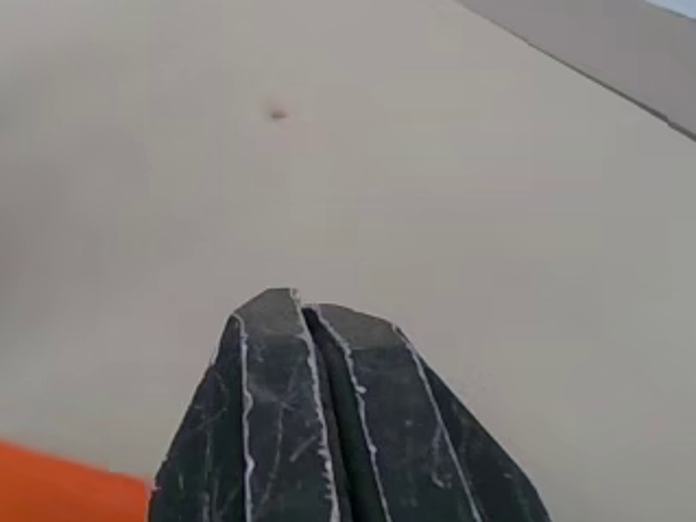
Say the depth of pixel (x=20, y=341). In m, please. Format: JSON
Answer: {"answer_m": 0.143}
Pick the farther one: pixel (x=241, y=86) or pixel (x=385, y=446). Format: JSON
Answer: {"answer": "pixel (x=241, y=86)"}
In terms of distance to the camera, which is greater: pixel (x=245, y=433) or pixel (x=297, y=75)? Format: JSON
Answer: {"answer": "pixel (x=297, y=75)"}
How far from the camera would you say pixel (x=385, y=461) is, in m? Format: JSON
Answer: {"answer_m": 0.067}
What's the camera's distance to pixel (x=350, y=479), in m? Format: JSON
Answer: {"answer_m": 0.067}
Determine the distance from pixel (x=385, y=461) to pixel (x=350, y=479). In m, please. Format: JSON
Answer: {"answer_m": 0.003}
How much is the distance from pixel (x=241, y=86) to pixel (x=245, y=433), in m? Format: JSON
Answer: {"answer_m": 0.129}
